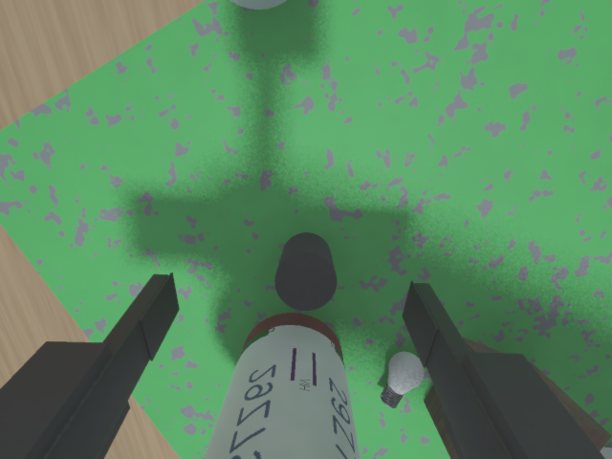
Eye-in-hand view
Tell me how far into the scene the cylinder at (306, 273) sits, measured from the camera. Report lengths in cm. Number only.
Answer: 14.4
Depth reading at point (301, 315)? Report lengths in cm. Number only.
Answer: 19.1
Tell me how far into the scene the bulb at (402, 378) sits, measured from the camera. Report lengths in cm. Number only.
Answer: 18.0
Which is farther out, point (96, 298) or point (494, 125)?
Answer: point (96, 298)
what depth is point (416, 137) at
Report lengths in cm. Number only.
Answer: 16.8
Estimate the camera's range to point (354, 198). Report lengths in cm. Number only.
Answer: 17.6
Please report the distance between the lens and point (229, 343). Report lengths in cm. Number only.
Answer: 19.8
